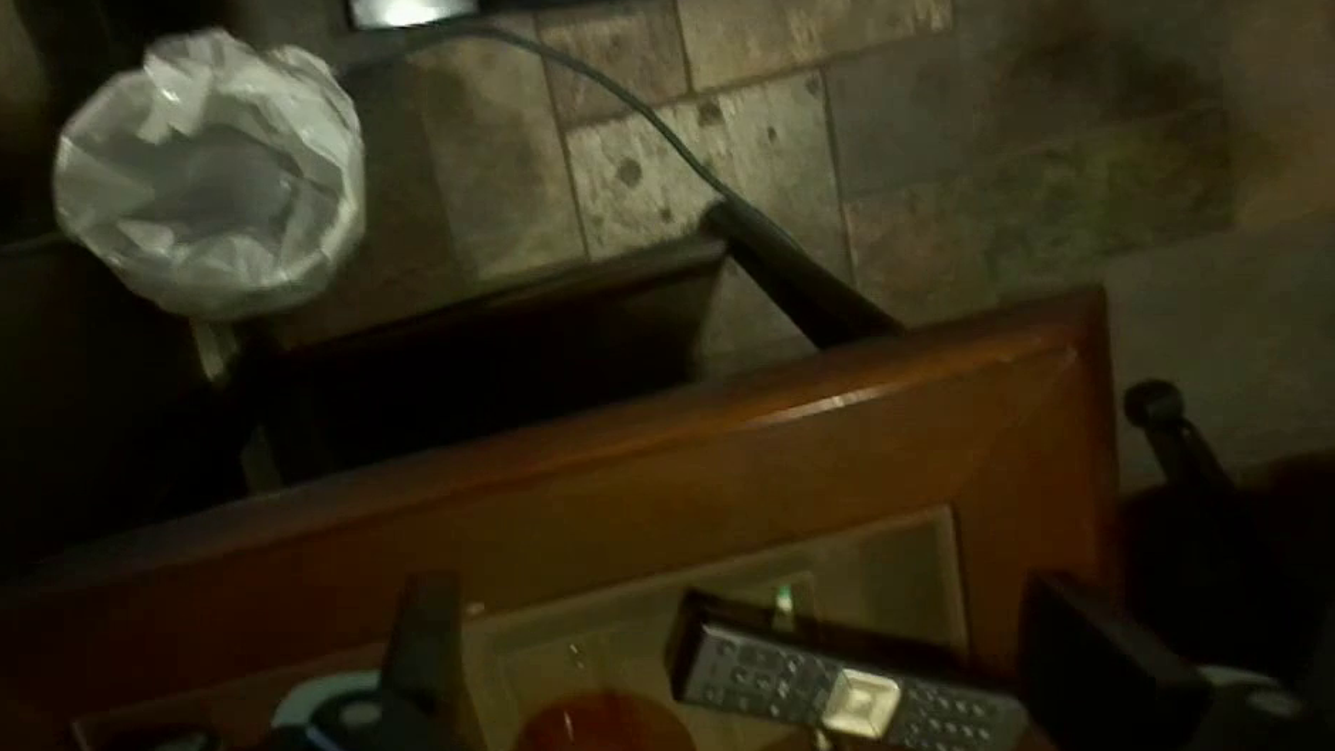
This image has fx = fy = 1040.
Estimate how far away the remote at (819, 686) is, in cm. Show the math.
True size ≈ 18.8 cm
Opposite edges: (672, 644), (1015, 743)
Size in pixels = √((1015 − 672)² + (743 − 644)²) = 357 px
Depth = focal length × true size ÷ size in pixels = 1040 × 18.8 ÷ 357 = 54.8 cm
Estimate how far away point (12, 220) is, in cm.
110.4
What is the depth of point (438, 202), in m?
1.173
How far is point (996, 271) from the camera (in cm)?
123.7
